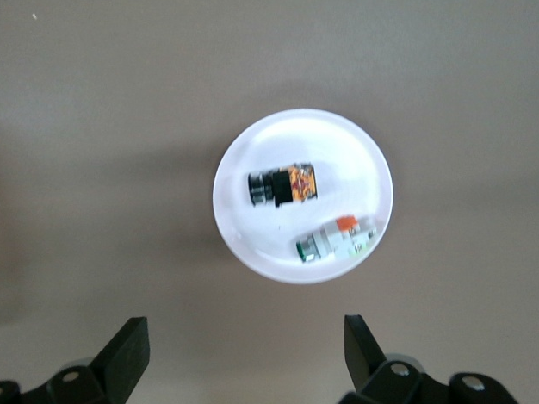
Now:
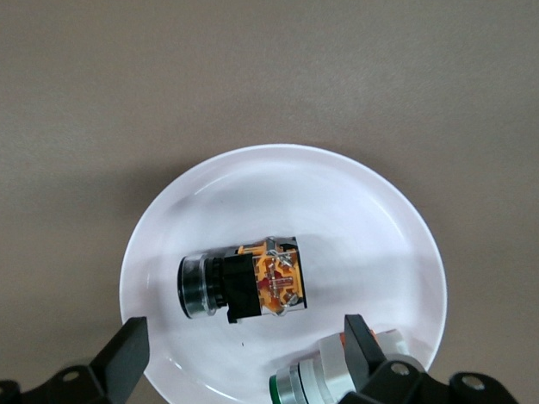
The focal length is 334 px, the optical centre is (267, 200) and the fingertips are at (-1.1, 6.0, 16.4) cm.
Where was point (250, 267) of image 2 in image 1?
[287, 176]
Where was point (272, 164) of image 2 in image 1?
[297, 121]
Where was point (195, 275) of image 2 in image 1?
[258, 181]
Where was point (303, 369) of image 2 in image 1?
[315, 236]
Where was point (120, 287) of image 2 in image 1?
[213, 193]
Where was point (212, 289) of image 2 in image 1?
[267, 189]
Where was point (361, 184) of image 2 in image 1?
[348, 133]
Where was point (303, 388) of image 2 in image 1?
[315, 244]
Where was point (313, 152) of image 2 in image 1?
[321, 115]
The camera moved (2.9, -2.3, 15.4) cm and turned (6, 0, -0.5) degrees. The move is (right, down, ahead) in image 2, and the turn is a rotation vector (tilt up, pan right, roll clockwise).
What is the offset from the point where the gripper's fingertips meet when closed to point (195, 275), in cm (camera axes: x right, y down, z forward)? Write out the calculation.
In image 1: (258, 181)
Lens distortion: small
Corrected for the turn = (258, 181) rotated by (-6, 0, 0.5) degrees = (258, 216)
Shift in x = 258 - 195 = 63 px
Pixels from centre = 258 - 267 = -9 px
Depth = (focal length × move right - pixels from centre × move ahead) / shift = (334 × 2.9 - (-9) × 15.4) / 63 = (968.6 - (-138.6)) / 63 = 1107.2 / 63 = 17.6 cm
Right of the camera = (x - centre x) × depth / focal length = (195 - 267) × 17.6 / 334 = -3.8 cm
Down from the camera = (y - centre y) × depth / focal length = (275 - 200) × 17.6 / 334 = 4.0 cm
From the fingertips = (right, down, depth) - fingertips = (-3.8, 4.0, 17.6) - (-1.1, 6.0, 16.4) = (-2.7, -2.0, 1.2) cm
If I closed now, would that point be between the fingertips? no
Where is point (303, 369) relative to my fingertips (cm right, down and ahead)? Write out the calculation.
In image 1: (315, 236)
Lens distortion: small
Corrected for the turn = (315, 236) rotated by (-6, 0, 0.5) degrees = (315, 272)
Shift in y = 272 - 369 = -97 px
Pixels from centre = 272 - 200 = 72 px
Depth = (focal length × move down - pixels from centre × move ahead) / shift = (334 × (-2.3) - 72 × 15.4) / (-97) = (-768.2 - 1108.8) / (-97) = -1877 / (-97) = 19.4 cm
Right of the camera = (x - centre x) × depth / focal length = (303 - 267) × 19.4 / 334 = 2.1 cm
Down from the camera = (y - centre y) × depth / focal length = (369 - 200) × 19.4 / 334 = 9.8 cm
From the fingertips = (right, down, depth) - fingertips = (2.1, 9.8, 19.4) - (-1.1, 6.0, 16.4) = (3.2, 3.8, 3.0) cm
If I closed now, would that point be between the fingertips? no
